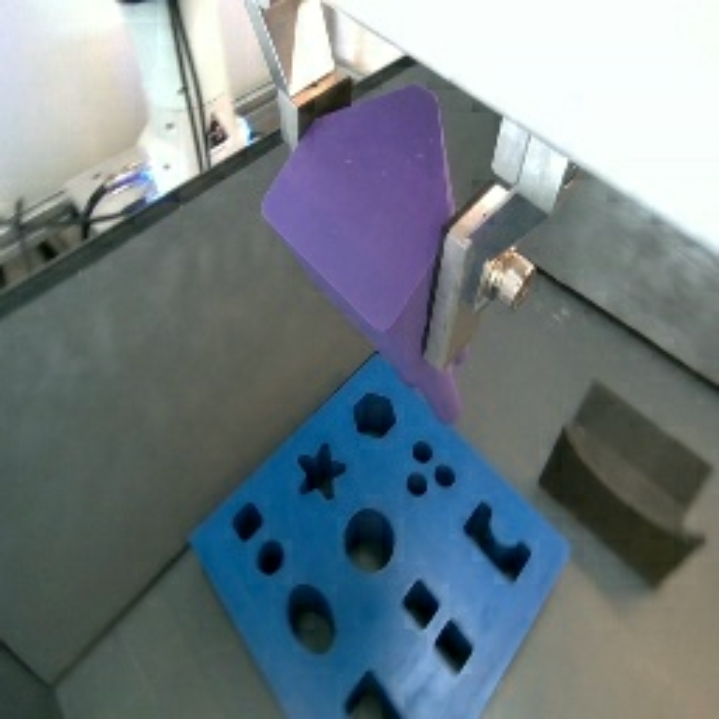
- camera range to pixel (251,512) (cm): 39.1
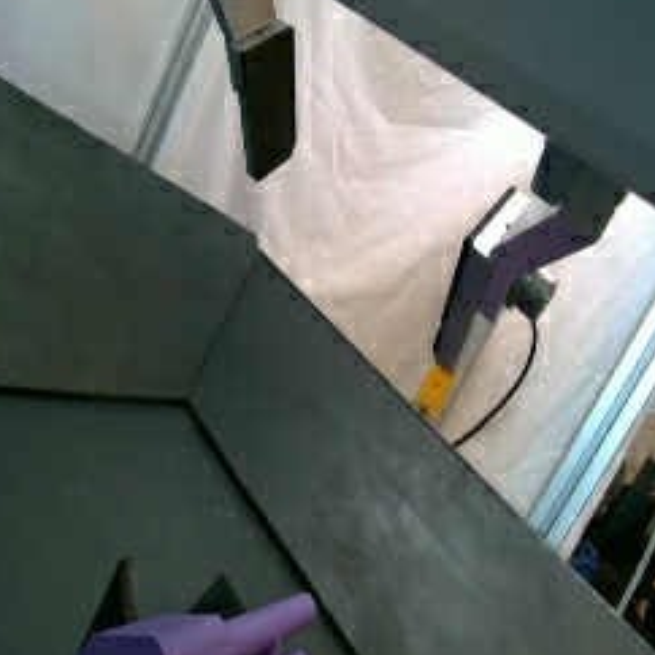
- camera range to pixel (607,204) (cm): 8.7
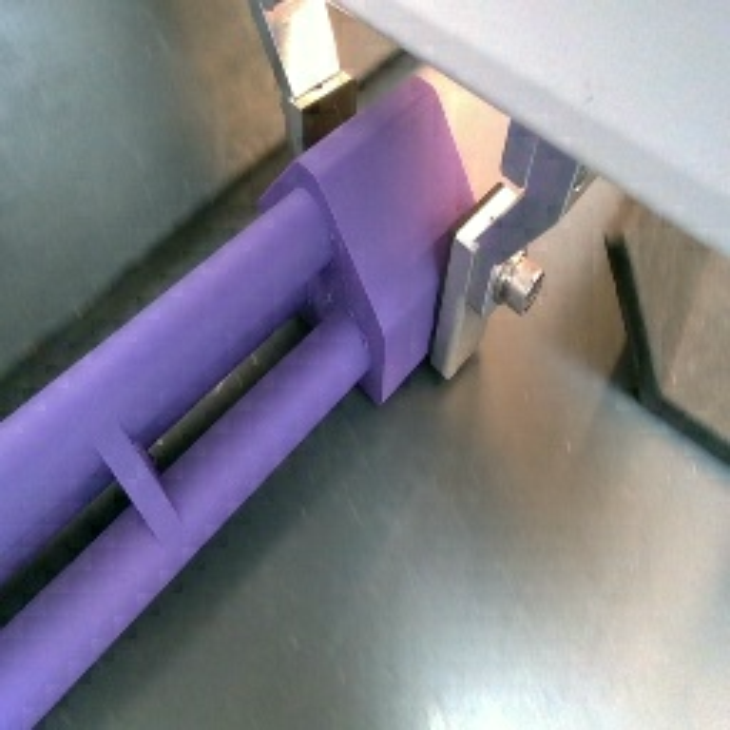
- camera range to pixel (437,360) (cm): 13.4
